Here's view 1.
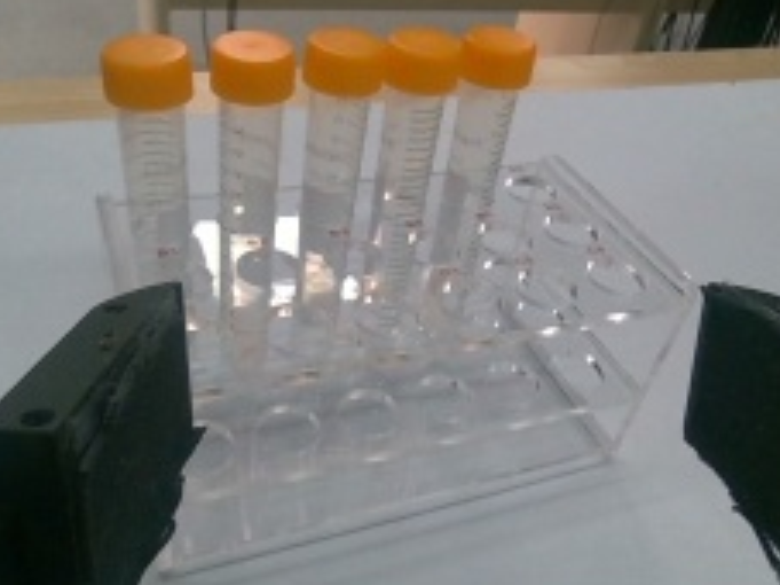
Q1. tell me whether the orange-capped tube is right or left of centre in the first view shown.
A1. Left.

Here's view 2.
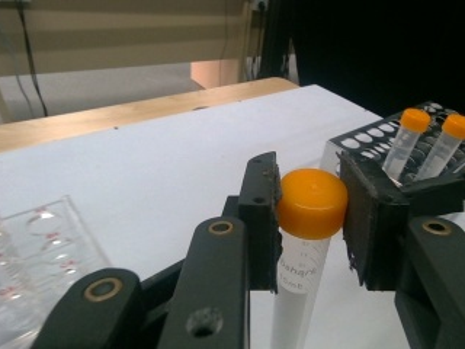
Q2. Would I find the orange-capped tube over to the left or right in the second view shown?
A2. Right.

